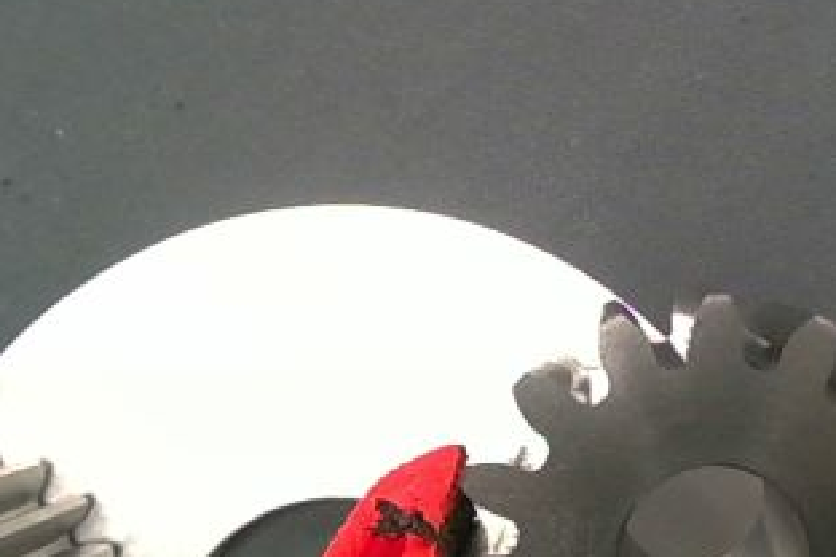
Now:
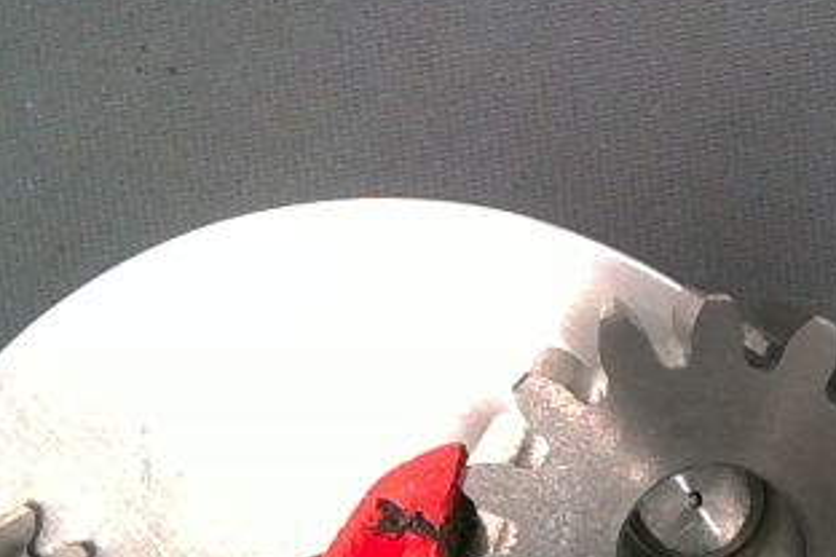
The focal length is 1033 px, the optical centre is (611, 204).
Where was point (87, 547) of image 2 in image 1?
[88, 497]
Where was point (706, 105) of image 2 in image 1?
[616, 137]
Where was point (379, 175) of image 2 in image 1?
[347, 192]
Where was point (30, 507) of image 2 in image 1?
[41, 462]
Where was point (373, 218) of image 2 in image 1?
[340, 222]
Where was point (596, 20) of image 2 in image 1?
[527, 67]
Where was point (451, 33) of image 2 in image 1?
[409, 77]
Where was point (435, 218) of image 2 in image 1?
[391, 222]
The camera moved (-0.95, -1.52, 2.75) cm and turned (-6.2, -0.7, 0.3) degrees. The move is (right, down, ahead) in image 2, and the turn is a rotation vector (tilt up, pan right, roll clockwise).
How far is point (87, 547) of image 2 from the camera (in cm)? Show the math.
In image 1: (88, 497)
Lens distortion: small
With the camera's turn undone = (88, 497) rotated by (6.2, 0.7, -0.3) degrees = (117, 381)
Shift in y = 381 - 547 = -166 px
Pixels from centre = 381 - 204 = 177 px
Depth = (focal length * move down - pixels from centre * move ahead) / shift = (1033 * (-1.52) - 177 * 2.75) / (-166) = (-1570.16 - 486.75) / (-166) = -2056.91 / (-166) = 12.4 cm
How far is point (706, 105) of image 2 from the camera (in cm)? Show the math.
In image 1: (616, 137)
Lens distortion: small
With the camera's turn undone = (616, 137) rotated by (6.2, 0.7, -0.3) degrees = (628, 23)
Shift in y = 23 - 105 = -82 px
Pixels from centre = 23 - 204 = -181 px
Depth = (focal length * move down - pixels from centre * move ahead) / shift = (1033 * (-1.52) - (-181) * 2.75) / (-82) = (-1570.16 - (-497.75)) / (-82) = -1072.41 / (-82) = 13.1 cm
